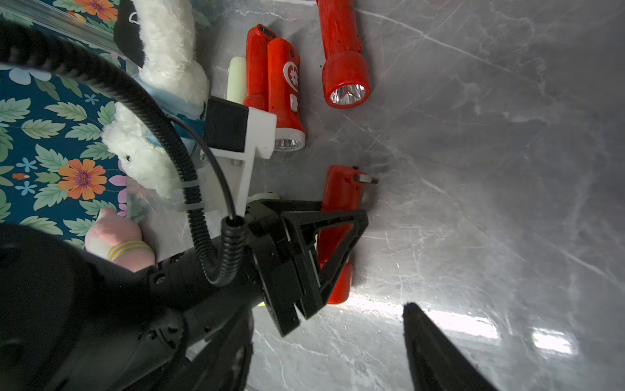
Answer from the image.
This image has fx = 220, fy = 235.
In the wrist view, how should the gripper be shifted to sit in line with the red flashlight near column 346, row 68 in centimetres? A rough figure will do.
2 to the right and 9 up
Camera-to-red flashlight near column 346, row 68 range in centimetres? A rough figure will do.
20
